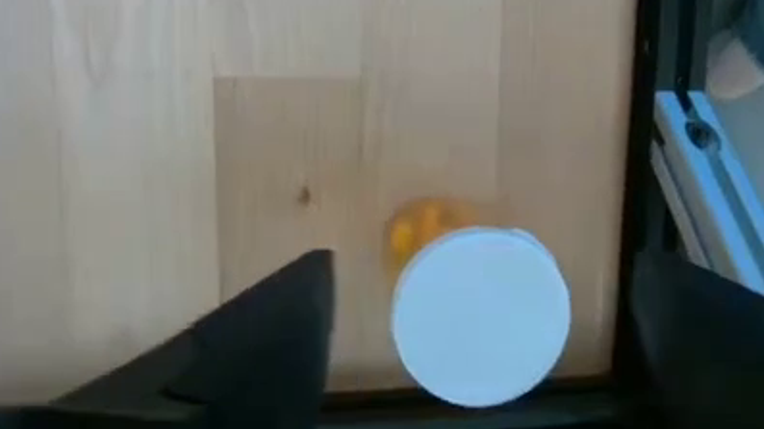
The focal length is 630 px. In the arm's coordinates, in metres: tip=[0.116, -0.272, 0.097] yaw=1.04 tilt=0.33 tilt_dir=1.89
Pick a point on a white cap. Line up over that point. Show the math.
White cap: pixel (480, 304)
Where the gripper would land: (426, 233)
Error right in the picture ≈ 0.012 m
Error up in the picture ≈ -0.017 m
Picture right, in the arm's axes = (cos(yaw), sin(yaw)) = (cos(1.04), sin(1.04)) = (0.506, 0.862)
Picture up, in the arm's axes = (-sin(yaw), cos(yaw)) = (-0.862, 0.506)
Move = error right × picture right + error up × picture up = 0.012 × (0.506, 0.862) + (-0.017) × (-0.862, 0.506) = (0.021, 0.002) m
New position = tip + move = (0.116, -0.272) + (0.021, 0.002) = (0.137, -0.270) m
Distance to move = √(0.021² + 0.002²) = 0.021 m
Already lined up (within 0.02 m)? 0.021 ≥ 0.02, so no
